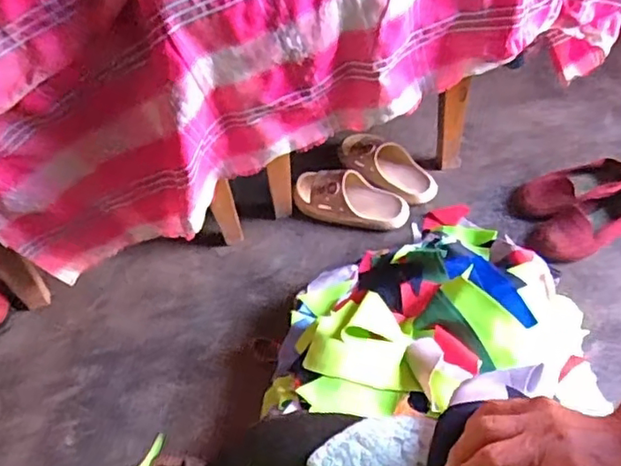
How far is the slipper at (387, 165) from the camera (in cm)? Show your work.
Edges: (343, 140), (437, 193)
True size across the view: about 21.4 cm
Apparent size = sqrt((437 - 343)^2 + (193 - 140)^2) = 108 px
Focal length: about 590 px
Depth = focal length * true size / apparent size = 590 * 21.4 / 108 = 116.9 cm
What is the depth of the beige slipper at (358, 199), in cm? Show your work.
Edges: (292, 188), (409, 208)
True size across the view: about 22.5 cm
Apparent size = sqrt((409 - 292)^2 + (208 - 188)^2) = 119 px
Depth = focal length * true size / apparent size = 590 * 22.5 / 119 = 111.6 cm
